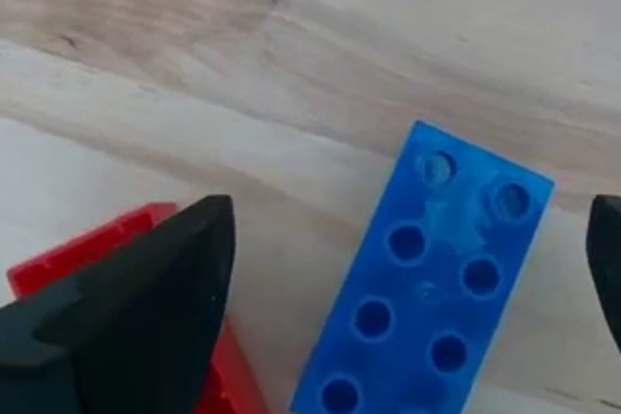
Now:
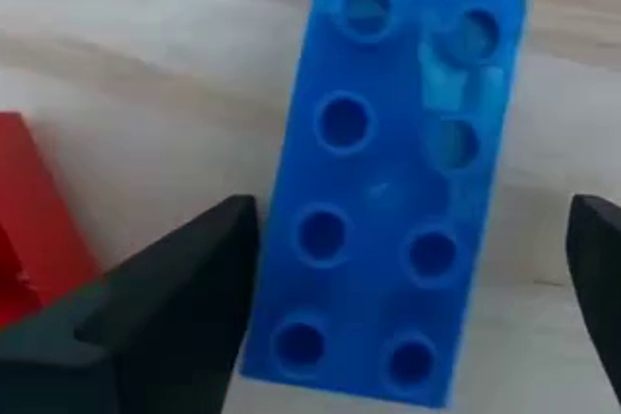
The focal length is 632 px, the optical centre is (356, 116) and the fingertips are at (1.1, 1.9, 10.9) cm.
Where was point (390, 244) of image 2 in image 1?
[421, 338]
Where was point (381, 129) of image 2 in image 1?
[432, 253]
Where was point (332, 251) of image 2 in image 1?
[378, 333]
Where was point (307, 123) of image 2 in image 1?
[379, 239]
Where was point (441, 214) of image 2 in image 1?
[462, 325]
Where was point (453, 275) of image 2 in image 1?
[461, 372]
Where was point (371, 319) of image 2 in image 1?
[395, 390]
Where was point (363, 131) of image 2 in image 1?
[420, 252]
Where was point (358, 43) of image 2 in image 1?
[429, 190]
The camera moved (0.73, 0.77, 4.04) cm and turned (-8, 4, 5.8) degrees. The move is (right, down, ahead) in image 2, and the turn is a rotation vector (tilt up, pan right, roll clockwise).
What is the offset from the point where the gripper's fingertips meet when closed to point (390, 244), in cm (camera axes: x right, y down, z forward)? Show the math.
Match in image 1: (421, 338)
Lens distortion: small
Without the rotation = (421, 338) rotated by (8, -4, -5.8) degrees = (392, 237)
Parallax in y = 237 − 244 = -7 px, too small to triangulate
Depth ≈ 9.2 cm
Right of the camera = (x − centre x) × depth ÷ focal length = (390 − 356) × 9.2 ÷ 632 = 0.5 cm
Down from the camera = (y − centre y) × depth ÷ focal length = (244 − 116) × 9.2 ÷ 632 = 1.9 cm
Offset = (right, down, depth) − fingertips = (0.5, 1.9, 9.2) − (1.1, 1.9, 10.9) = (-0.6, 0.0, -1.7) cm
Would the fingertips close on that exact spot? yes
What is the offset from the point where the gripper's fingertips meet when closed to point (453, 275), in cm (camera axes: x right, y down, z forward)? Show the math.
Match in image 1: (461, 372)
Lens distortion: too large to triangulate
Depth ≈ 9.2 cm
Right of the camera = (x − centre x) × depth ÷ focal length = (453 − 356) × 9.2 ÷ 632 = 1.4 cm
Down from the camera = (y − centre y) × depth ÷ focal length = (275 − 116) × 9.2 ÷ 632 = 2.3 cm
Offset = (right, down, depth) − fingertips = (1.4, 2.3, 9.2) − (1.1, 1.9, 10.9) = (0.3, 0.4, -1.7) cm
Would the fingertips close on that exact spot? yes
